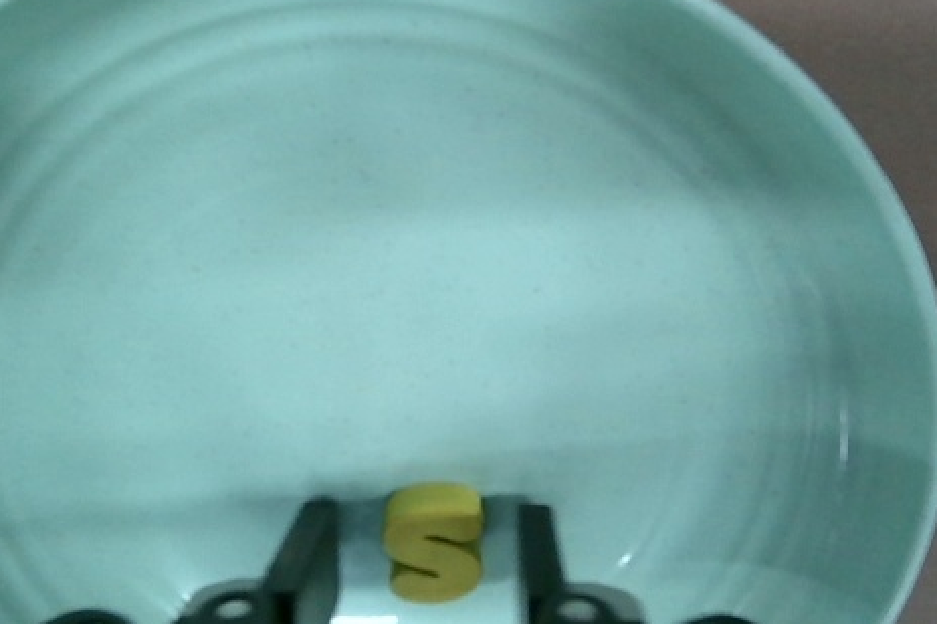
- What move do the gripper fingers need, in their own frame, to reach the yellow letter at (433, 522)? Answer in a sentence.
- Head 1 mm to the right, 12 mm up and 13 mm back.
